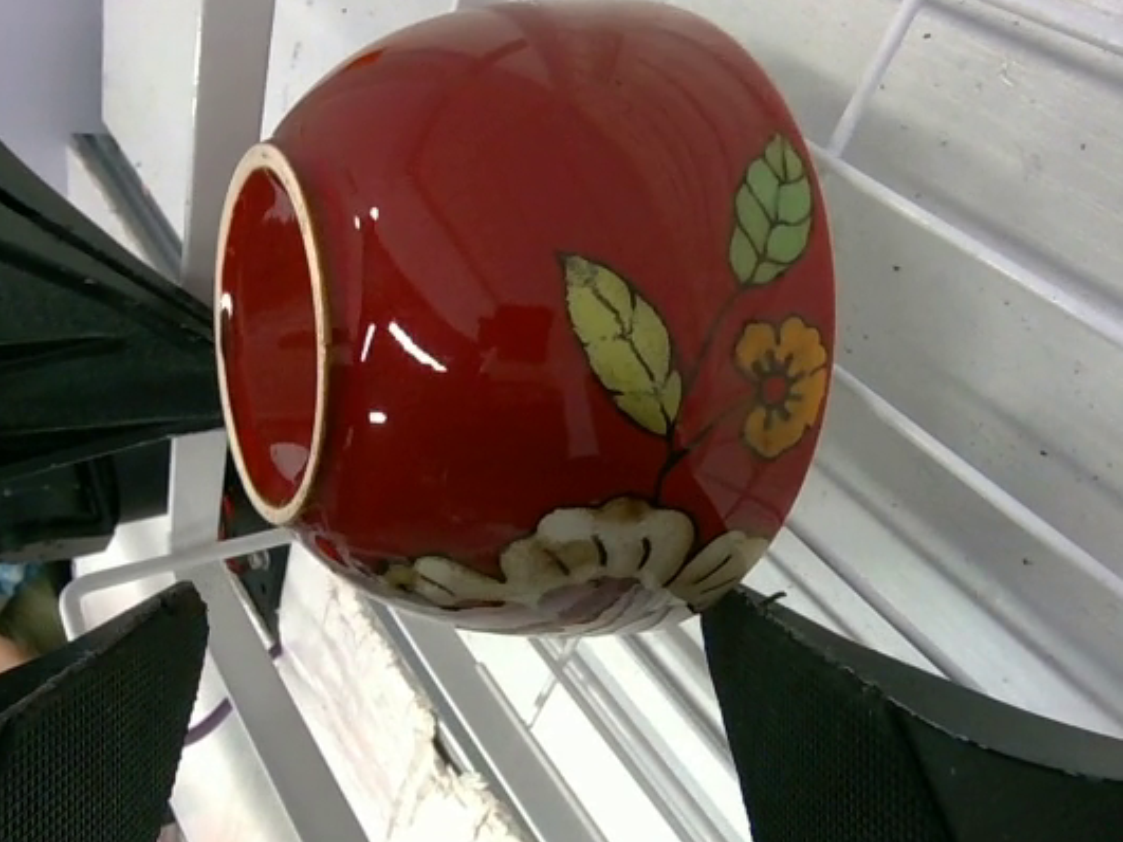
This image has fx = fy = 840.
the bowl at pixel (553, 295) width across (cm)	9.4
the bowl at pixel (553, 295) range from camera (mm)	94
